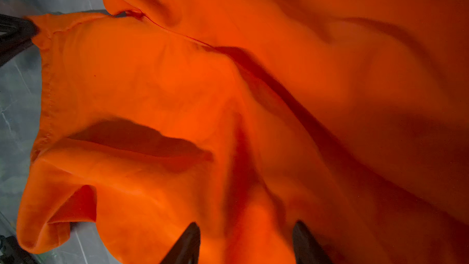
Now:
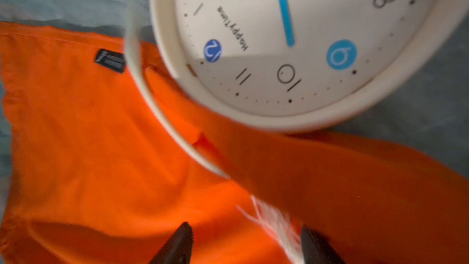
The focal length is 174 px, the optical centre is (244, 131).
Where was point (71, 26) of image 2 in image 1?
out of view
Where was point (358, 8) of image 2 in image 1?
out of view
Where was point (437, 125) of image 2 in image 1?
out of view
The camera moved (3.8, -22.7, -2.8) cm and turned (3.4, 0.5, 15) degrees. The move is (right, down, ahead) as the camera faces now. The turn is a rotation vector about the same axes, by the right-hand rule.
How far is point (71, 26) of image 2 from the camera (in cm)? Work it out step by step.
In image 1: out of view, so can't triangulate
Estimated depth: about 17.1 cm
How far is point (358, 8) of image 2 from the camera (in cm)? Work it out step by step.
In image 1: out of view, so can't triangulate
Estimated depth: about 6.6 cm
